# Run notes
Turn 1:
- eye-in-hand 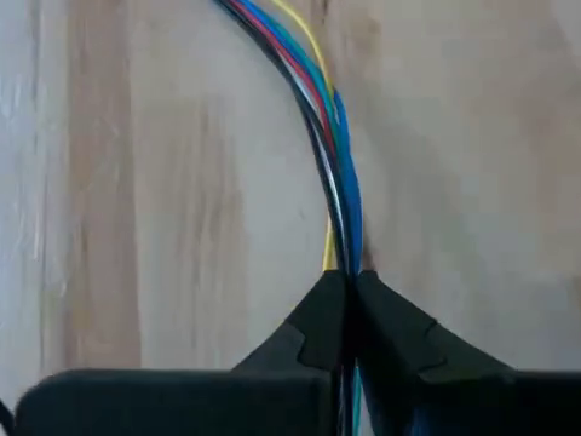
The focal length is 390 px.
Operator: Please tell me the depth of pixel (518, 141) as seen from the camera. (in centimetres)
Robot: 14.3
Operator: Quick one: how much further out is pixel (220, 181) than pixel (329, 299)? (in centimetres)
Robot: 7.1
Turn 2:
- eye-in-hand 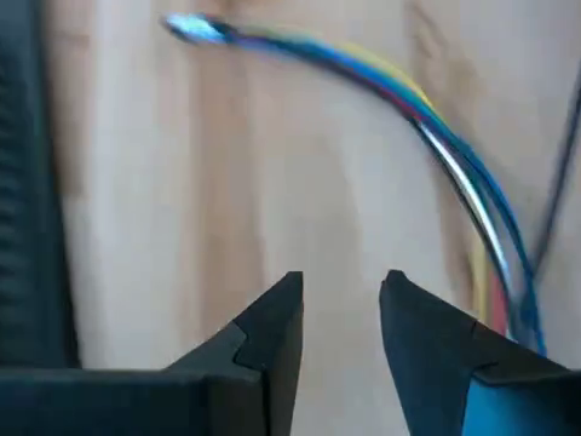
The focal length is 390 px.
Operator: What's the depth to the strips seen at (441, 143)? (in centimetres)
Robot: 17.7
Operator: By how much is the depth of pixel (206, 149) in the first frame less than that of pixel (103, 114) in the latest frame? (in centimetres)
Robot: 5.2
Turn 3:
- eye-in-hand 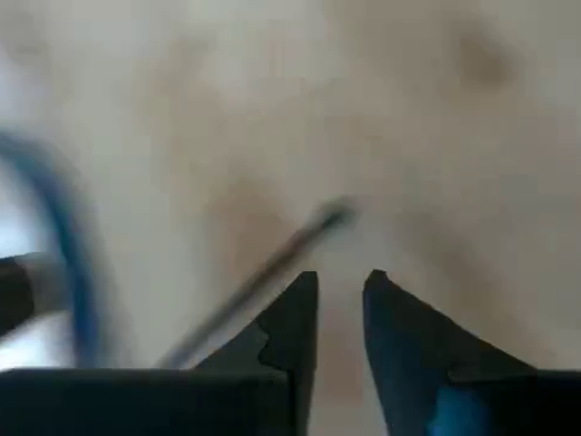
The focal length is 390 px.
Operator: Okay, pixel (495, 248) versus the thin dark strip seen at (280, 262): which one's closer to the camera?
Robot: pixel (495, 248)
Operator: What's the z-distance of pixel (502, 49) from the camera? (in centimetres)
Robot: 12.0
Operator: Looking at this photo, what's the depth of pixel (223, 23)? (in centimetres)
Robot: 17.6
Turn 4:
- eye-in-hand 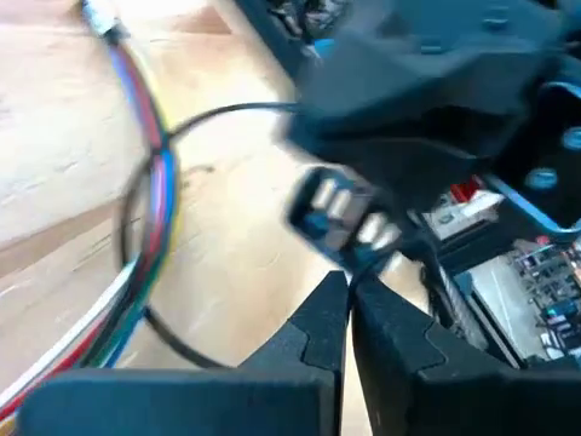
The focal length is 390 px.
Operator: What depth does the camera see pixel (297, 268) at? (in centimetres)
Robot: 23.9
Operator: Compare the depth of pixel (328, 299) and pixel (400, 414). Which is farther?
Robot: pixel (328, 299)
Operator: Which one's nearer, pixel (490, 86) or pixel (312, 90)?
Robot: pixel (312, 90)
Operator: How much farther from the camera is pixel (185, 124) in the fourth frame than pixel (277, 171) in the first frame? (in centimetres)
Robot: 7.2
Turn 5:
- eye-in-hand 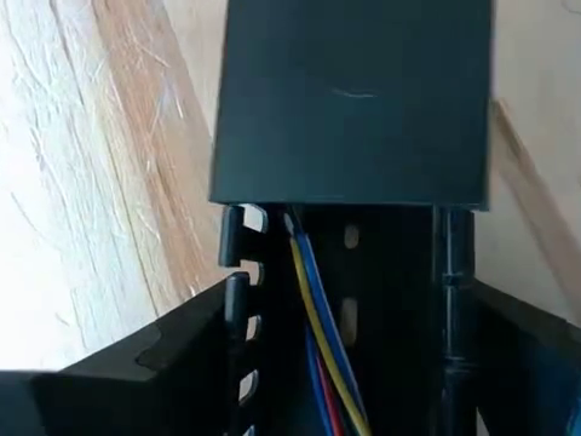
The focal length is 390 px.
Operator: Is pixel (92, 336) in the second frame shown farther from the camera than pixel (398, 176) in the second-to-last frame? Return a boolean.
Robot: True
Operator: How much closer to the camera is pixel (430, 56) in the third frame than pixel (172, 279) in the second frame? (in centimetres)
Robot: 5.0
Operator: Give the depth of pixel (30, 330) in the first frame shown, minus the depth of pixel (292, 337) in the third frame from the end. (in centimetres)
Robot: 8.4
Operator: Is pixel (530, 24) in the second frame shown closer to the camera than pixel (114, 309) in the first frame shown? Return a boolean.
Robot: False
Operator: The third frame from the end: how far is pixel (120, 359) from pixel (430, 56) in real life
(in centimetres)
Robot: 17.5
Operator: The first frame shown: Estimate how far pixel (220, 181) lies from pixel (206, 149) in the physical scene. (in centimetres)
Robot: 1.5
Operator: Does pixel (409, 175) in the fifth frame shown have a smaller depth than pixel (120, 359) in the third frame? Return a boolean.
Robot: True
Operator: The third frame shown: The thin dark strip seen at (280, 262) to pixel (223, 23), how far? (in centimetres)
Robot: 11.1
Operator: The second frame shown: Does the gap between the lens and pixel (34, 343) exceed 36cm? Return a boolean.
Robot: False
